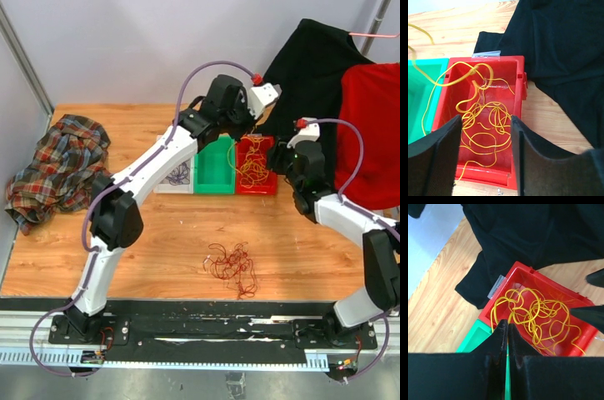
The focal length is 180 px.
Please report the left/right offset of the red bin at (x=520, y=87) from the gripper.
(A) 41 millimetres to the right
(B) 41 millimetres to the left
(A)
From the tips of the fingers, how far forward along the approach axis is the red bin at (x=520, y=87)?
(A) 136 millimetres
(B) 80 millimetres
(B)
